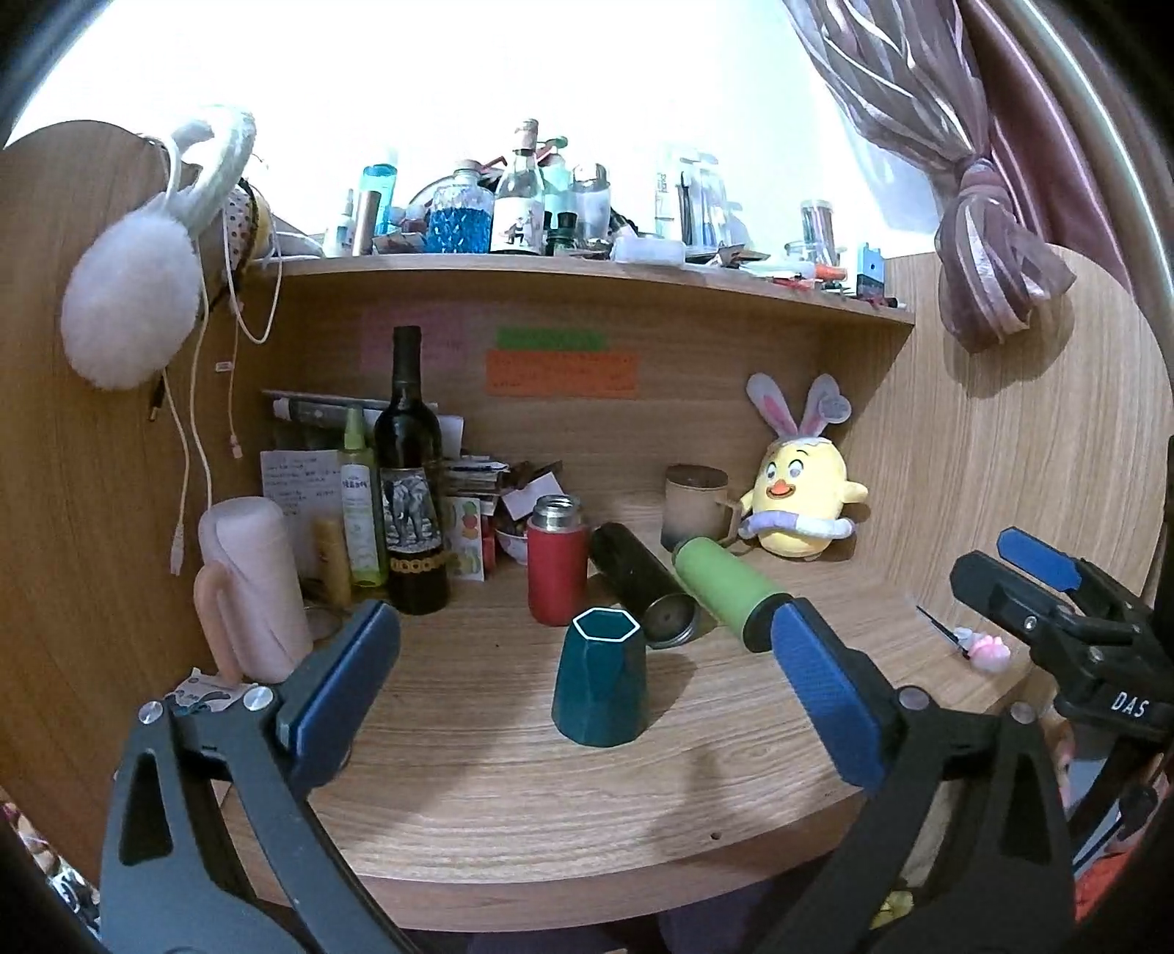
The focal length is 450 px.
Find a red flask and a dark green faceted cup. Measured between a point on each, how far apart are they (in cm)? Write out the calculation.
Red flask: pixel (556, 531), depth ≈ 42.1 cm
Dark green faceted cup: pixel (601, 687), depth ≈ 27.9 cm
Gap in the image plane ≈ 9.7 cm
Depth gap = 42.1 − 27.9 = 14.2 cm
Total distance = √(gap in the image plane² + depth gap²) = √(9.7² + 14.2²) = 17.2 cm
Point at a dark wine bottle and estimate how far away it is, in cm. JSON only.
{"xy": [409, 455], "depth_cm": 40.8}
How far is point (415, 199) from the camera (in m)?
0.518
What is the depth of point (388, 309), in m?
0.540
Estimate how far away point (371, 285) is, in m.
0.408
